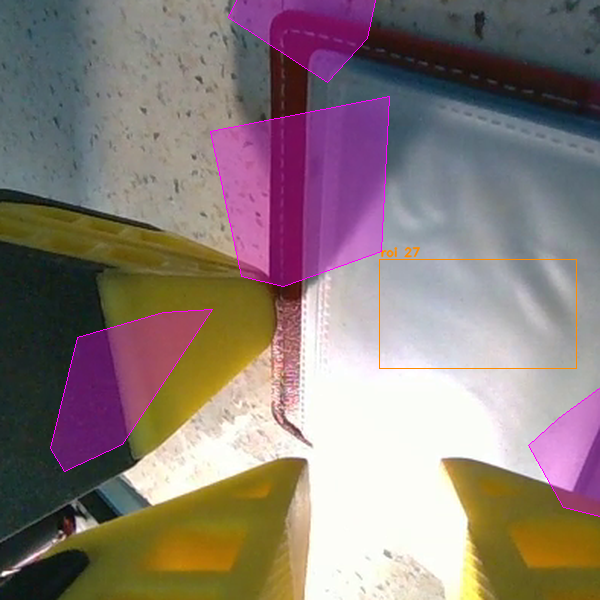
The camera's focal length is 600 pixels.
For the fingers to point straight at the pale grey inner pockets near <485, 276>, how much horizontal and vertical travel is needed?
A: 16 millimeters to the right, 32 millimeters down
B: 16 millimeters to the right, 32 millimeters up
B
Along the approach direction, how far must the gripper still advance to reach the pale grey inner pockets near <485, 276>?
10 millimeters.
